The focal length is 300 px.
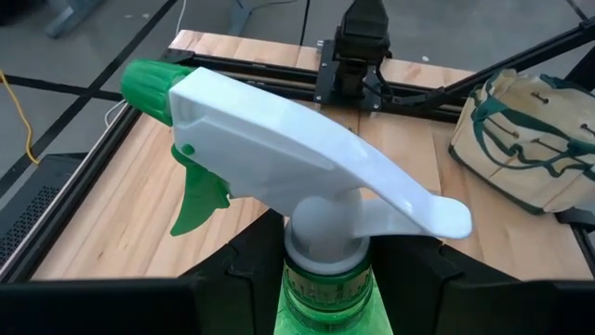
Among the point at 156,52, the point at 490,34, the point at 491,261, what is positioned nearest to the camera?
the point at 491,261

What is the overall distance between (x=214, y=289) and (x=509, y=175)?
516mm

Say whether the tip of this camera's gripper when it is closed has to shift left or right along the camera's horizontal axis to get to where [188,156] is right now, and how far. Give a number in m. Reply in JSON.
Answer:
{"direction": "left", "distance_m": 0.040}

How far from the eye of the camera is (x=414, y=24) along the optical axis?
2584 mm

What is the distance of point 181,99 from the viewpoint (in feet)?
0.230

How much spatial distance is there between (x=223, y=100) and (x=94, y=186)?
0.470m

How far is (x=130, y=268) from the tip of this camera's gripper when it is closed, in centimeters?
36.3

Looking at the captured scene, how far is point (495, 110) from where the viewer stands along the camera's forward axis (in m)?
0.392

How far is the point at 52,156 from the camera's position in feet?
2.184

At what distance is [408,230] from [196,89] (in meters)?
0.063

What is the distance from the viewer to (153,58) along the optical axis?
2028mm

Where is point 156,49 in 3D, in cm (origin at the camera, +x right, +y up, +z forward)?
(-100.2, 84.1, 208.9)

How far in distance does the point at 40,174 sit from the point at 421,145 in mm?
780

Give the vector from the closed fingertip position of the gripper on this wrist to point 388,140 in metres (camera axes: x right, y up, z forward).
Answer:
(0.148, 0.071, 0.430)

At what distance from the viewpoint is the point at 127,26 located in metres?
2.234

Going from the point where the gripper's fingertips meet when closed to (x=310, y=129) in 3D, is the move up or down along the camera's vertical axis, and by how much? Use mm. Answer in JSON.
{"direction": "up", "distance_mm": 29}

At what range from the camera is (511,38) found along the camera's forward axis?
8.413 ft

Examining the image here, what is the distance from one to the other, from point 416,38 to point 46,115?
8.557ft

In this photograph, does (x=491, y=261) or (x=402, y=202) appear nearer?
(x=402, y=202)

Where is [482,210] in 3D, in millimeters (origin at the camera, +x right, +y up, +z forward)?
(283, -63, 465)

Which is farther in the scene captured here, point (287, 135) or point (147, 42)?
point (147, 42)

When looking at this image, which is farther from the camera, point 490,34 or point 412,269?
point 490,34

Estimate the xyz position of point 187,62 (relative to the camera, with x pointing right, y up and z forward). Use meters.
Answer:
(-0.229, 0.218, 0.609)

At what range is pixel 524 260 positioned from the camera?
0.420 m

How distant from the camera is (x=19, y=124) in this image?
5.256 ft

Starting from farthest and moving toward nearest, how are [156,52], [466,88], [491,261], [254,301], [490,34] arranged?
1. [490,34]
2. [156,52]
3. [466,88]
4. [491,261]
5. [254,301]

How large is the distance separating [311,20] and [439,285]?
8.987ft
